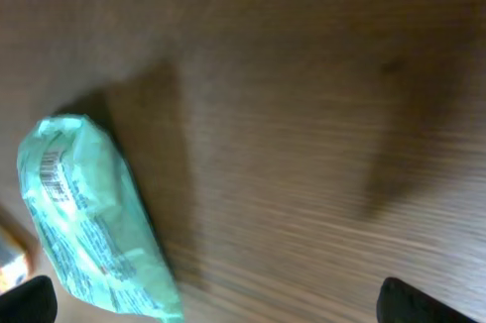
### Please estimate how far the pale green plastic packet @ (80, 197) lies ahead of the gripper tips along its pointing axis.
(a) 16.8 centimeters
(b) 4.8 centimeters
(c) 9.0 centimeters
b

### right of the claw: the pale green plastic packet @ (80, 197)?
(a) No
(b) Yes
a

